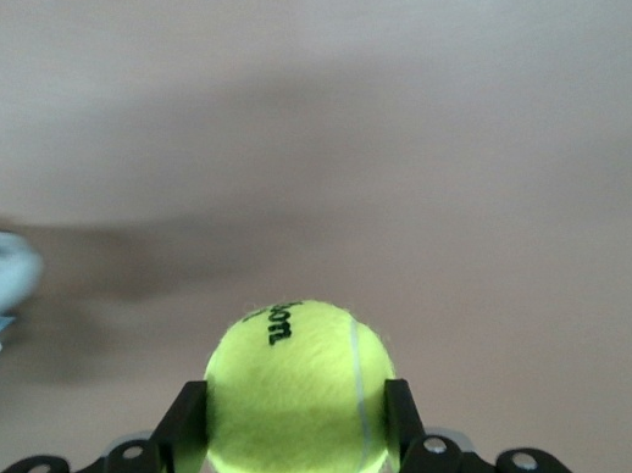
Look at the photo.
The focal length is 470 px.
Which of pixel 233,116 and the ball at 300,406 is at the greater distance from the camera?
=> pixel 233,116
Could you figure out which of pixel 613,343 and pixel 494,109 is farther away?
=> pixel 613,343
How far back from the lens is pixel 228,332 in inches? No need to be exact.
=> 6
